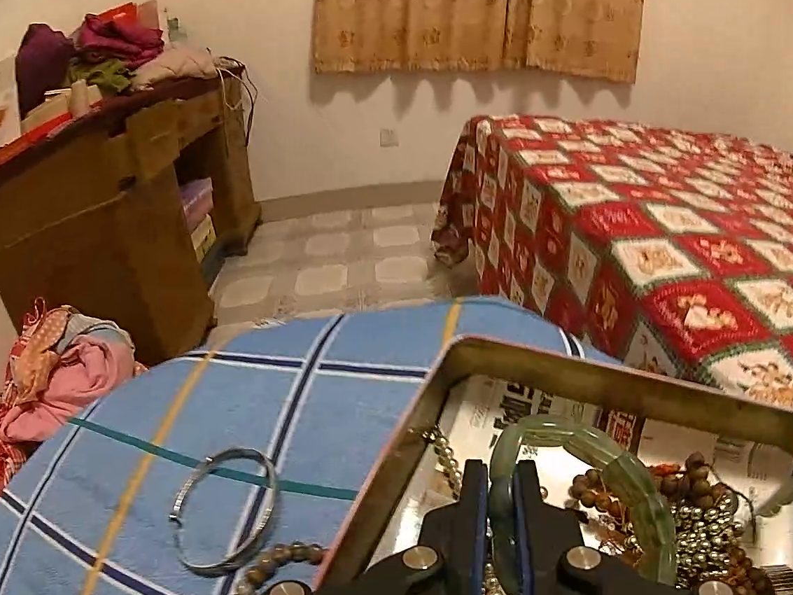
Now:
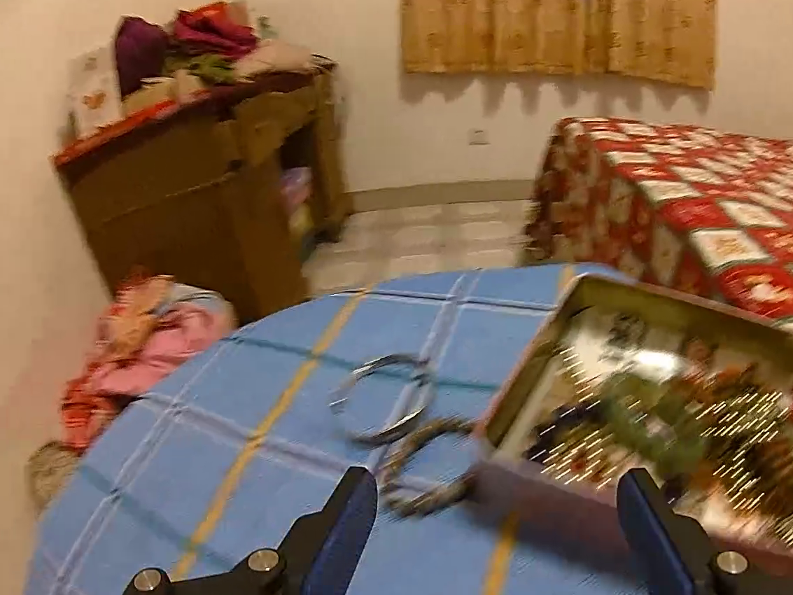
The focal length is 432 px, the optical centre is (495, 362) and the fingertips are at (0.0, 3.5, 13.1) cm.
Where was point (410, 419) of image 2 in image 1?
[253, 541]
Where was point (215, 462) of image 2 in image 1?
[65, 587]
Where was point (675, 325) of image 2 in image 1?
[587, 392]
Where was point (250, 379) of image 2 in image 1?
[93, 478]
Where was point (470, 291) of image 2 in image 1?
[334, 348]
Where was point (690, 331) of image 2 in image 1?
[607, 400]
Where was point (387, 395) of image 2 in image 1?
[230, 505]
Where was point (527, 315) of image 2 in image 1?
[398, 382]
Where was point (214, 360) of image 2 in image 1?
[63, 452]
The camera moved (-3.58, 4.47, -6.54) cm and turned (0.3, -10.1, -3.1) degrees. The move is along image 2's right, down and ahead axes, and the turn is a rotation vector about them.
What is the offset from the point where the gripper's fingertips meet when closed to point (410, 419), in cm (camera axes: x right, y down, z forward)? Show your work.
Same point in image 1: (253, 541)
Lens distortion: too large to triangulate
Depth by eye ≈ 24.2 cm
Right of the camera = (x - centre x) · depth / focal length = (410 - 495) · 24.2 / 432 = -4.8 cm
Down from the camera = (y - centre y) · depth / focal length = (419 - 362) · 24.2 / 432 = 3.2 cm
Offset = (right, down, depth) - fingertips = (-4.8, 3.2, 24.2) - (0.0, 3.5, 13.1) = (-4.8, -0.3, 11.1) cm
Between the fingers? no
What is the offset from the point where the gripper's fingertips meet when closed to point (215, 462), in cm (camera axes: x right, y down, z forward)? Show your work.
Same point in image 1: (65, 587)
Lens distortion: too large to triangulate
Depth by eye ≈ 21.3 cm
Right of the camera ≈ -16.7 cm
Down from the camera ≈ 6.0 cm
Offset = (right, down, depth) - fingertips = (-16.7, 6.0, 21.3) - (0.0, 3.5, 13.1) = (-16.7, 2.5, 8.2) cm
Between the fingers? no
